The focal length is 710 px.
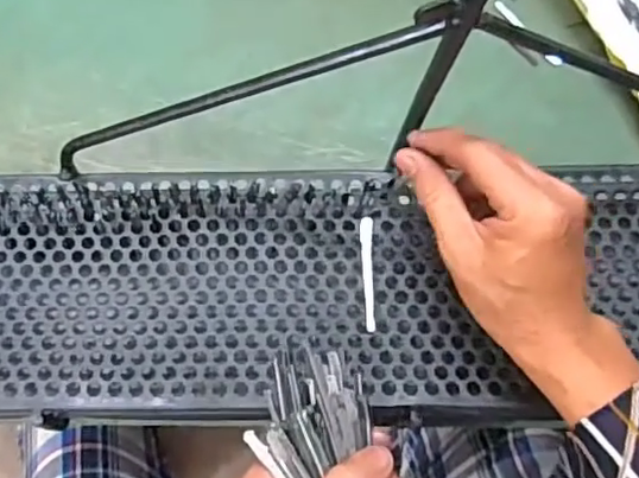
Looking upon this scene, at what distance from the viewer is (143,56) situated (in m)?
0.538

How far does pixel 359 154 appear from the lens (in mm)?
521

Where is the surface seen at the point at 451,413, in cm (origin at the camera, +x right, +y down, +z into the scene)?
(7.1, 9.6, 41.1)

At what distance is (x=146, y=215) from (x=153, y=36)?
193 millimetres

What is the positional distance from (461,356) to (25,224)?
271mm

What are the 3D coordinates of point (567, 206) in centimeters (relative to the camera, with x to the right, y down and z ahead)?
(11.4, -1.6, 34.5)

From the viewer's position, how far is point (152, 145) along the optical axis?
515mm

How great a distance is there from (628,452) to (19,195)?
0.358 metres

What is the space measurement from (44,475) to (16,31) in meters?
0.350

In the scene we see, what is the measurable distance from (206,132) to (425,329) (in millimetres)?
223

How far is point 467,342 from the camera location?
1.386ft

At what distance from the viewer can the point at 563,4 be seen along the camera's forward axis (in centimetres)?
57.1

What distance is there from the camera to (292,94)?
0.540 m

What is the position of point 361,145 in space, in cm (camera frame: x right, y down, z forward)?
(2.9, -7.0, 52.5)

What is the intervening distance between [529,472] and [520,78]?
11.21 inches

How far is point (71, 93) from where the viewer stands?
52.3cm

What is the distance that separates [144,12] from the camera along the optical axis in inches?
21.66

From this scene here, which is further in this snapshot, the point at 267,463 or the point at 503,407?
the point at 503,407

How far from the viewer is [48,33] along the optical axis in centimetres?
54.0
